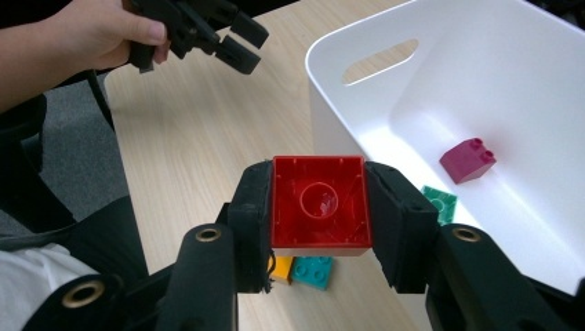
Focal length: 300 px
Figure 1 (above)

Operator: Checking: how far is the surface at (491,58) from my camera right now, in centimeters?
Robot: 26.5 cm
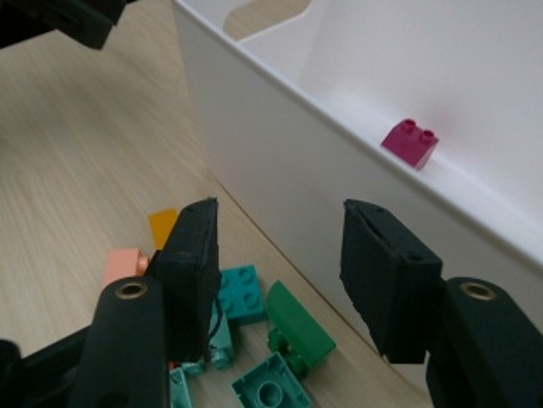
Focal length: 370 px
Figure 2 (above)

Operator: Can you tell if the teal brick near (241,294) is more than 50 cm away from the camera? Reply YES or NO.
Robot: NO
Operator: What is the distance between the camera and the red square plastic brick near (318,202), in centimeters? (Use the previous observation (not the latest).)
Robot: 10.5 cm
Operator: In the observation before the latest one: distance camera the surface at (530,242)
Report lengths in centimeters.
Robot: 27.2 cm
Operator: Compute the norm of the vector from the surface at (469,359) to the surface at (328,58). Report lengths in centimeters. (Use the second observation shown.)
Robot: 31.2 cm
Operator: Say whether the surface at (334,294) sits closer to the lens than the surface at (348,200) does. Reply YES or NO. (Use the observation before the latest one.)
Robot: NO
